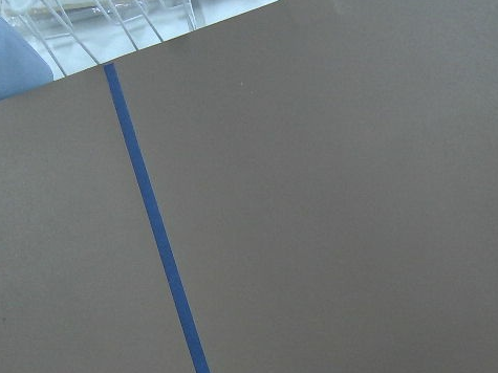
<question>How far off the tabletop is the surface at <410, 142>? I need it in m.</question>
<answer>0.000 m.</answer>
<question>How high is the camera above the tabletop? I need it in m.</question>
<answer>0.382 m.</answer>
